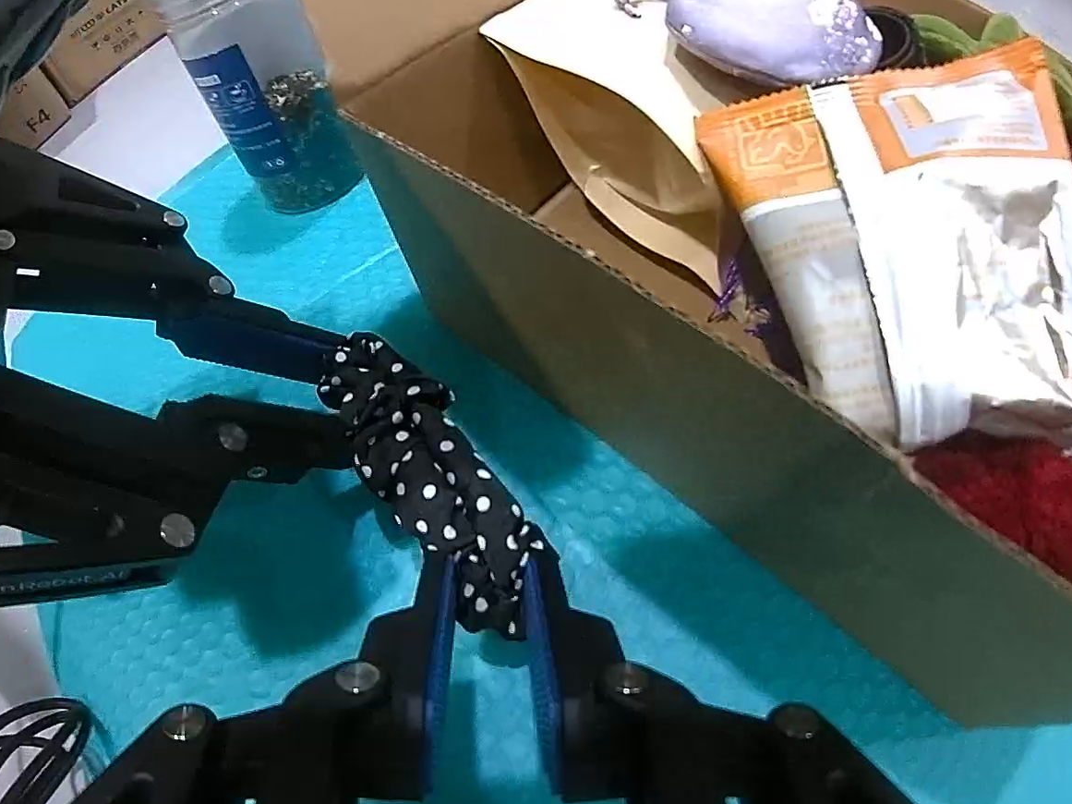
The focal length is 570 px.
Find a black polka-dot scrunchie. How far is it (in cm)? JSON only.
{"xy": [412, 455], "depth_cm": 14.6}
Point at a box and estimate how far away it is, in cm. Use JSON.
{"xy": [407, 104], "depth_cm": 16.7}
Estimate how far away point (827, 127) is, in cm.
10.9
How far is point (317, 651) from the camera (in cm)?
16.4
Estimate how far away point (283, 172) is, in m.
0.248
